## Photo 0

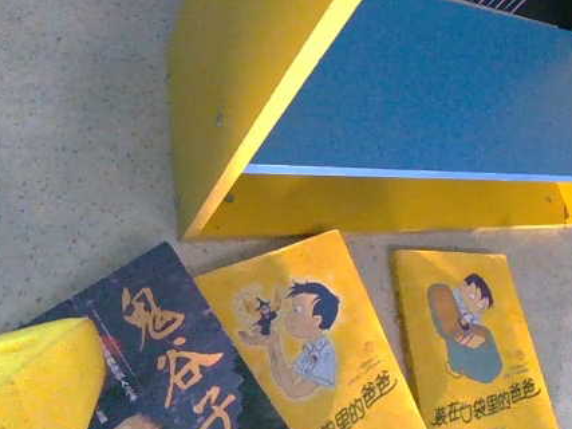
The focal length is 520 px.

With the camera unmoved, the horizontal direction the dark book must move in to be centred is right.
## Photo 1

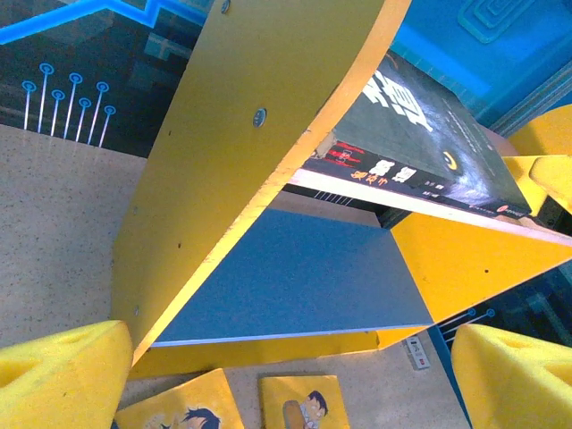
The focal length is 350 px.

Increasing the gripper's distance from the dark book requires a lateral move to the left.
